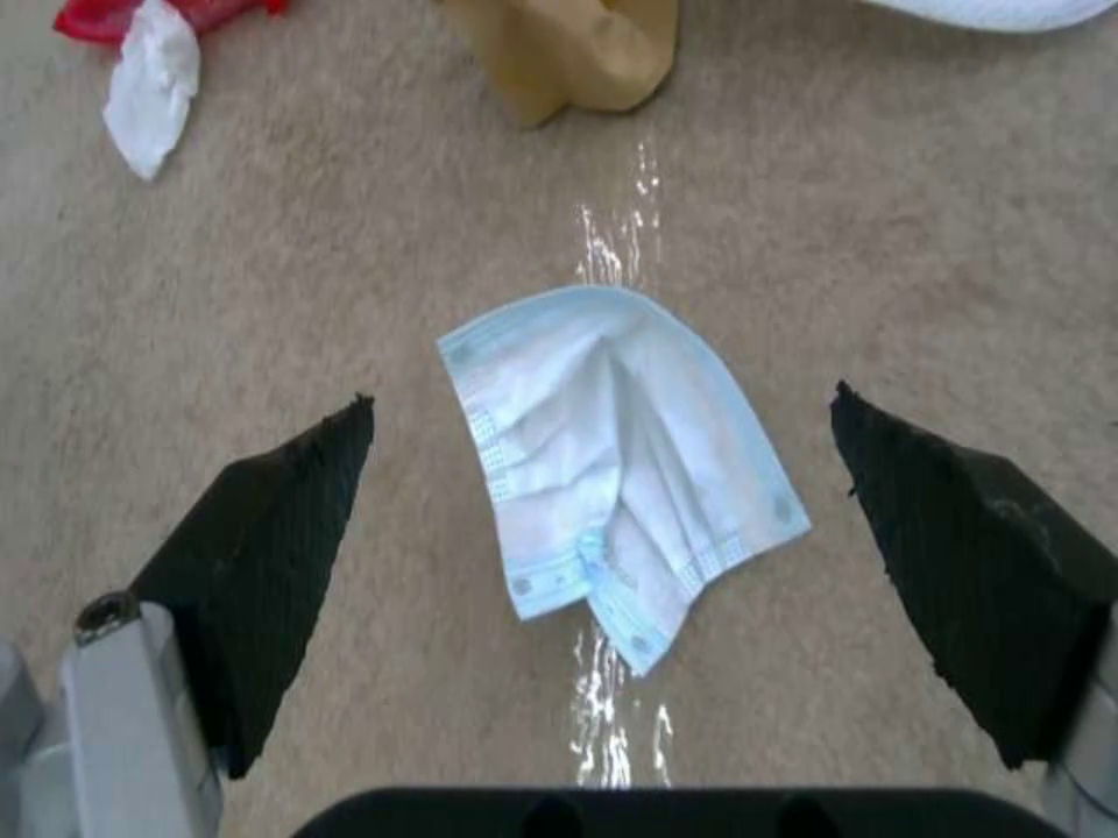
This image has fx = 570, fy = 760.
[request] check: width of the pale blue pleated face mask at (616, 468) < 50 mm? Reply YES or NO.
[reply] NO
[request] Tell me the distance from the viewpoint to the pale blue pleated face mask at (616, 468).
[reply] 8.7 in
